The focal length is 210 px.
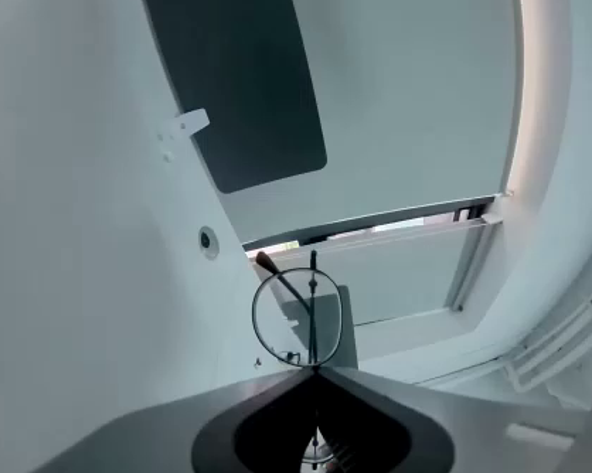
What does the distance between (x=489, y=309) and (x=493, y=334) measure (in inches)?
12.77

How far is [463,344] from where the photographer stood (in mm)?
931

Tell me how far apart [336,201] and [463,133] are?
1.417 ft

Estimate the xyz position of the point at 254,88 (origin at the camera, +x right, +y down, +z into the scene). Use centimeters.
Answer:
(-8.4, -28.3, 37.7)

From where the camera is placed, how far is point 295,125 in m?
0.409

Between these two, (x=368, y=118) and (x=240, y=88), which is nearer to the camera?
(x=240, y=88)

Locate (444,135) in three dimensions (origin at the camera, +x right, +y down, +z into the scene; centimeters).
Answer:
(40.1, -29.9, 49.9)

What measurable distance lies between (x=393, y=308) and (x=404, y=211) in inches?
22.78

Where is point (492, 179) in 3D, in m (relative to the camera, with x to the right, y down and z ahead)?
(0.644, -0.219, 0.547)

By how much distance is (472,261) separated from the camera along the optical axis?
78.1 centimetres

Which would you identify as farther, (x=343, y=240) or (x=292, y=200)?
(x=343, y=240)

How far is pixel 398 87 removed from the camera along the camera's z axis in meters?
0.445

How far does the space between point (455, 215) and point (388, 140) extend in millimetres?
514

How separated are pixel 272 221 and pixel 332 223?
19.2 centimetres

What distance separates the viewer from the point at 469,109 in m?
0.445

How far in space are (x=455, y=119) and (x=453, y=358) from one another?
137.1cm

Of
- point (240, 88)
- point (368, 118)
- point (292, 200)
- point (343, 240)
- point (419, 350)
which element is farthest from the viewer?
point (419, 350)

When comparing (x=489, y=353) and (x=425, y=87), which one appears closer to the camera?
(x=425, y=87)

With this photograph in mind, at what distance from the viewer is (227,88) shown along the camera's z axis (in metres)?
0.380

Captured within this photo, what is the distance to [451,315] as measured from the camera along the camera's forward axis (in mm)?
990

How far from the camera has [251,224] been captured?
703 millimetres

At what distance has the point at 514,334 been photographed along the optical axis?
2.789ft

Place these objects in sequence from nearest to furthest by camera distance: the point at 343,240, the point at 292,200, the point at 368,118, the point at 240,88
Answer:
the point at 240,88 < the point at 368,118 < the point at 292,200 < the point at 343,240
